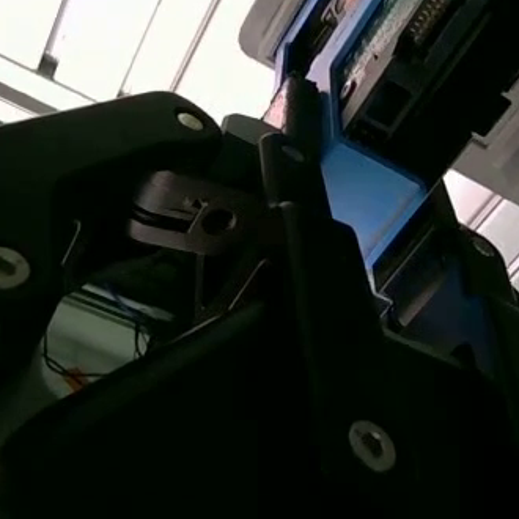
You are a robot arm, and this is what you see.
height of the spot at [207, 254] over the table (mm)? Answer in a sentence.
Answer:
Its height is 205 mm.
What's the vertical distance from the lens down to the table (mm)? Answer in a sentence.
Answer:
It's 290 mm up.
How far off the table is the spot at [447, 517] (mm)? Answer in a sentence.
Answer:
Its height is 251 mm.
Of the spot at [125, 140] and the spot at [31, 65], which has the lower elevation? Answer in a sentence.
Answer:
It's the spot at [31, 65].
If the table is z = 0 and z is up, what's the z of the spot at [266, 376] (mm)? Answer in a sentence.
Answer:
Its height is 238 mm.
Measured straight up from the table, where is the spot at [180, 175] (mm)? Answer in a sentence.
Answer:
It's 202 mm up.
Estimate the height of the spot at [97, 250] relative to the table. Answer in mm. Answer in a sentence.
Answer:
Its height is 212 mm.
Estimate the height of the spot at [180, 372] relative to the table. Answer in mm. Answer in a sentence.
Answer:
Its height is 241 mm.
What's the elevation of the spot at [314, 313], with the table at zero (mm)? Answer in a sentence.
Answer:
Its height is 232 mm.
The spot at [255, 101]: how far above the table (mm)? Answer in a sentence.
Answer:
Its height is 0 mm.
